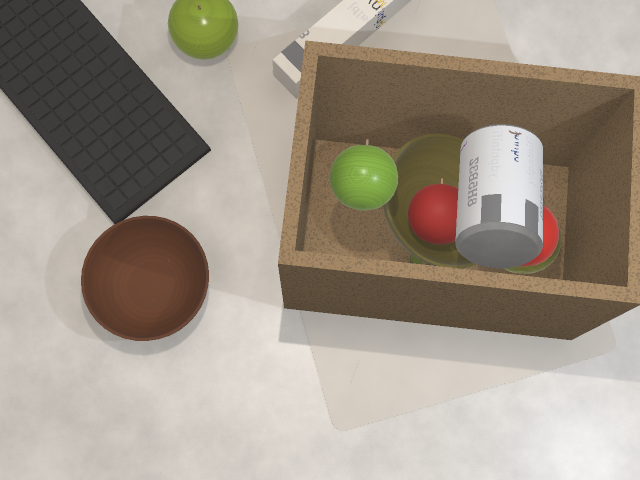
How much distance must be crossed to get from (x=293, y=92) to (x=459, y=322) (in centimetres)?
30.7

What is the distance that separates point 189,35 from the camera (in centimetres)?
101.5

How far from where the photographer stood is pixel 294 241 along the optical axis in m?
0.800

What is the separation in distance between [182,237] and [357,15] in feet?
0.995

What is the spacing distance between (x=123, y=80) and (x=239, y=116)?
131mm

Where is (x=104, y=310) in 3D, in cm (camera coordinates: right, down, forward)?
(-21.9, 7.2, 98.4)

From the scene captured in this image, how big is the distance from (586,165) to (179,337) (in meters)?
0.450

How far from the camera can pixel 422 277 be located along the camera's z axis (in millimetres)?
794

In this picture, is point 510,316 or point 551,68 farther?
point 510,316

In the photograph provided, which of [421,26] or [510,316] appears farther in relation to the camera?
[421,26]

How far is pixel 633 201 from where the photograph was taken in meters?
0.811

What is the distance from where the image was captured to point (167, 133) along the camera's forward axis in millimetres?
1036

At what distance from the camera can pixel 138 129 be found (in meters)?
1.040

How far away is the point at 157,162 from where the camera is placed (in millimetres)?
1028

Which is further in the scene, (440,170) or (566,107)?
(440,170)

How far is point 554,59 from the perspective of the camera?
108.0 centimetres

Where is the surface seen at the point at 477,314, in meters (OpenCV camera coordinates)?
(0.150, 0.071, 0.920)

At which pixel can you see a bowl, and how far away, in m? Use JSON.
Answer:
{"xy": [145, 278], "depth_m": 1.012}
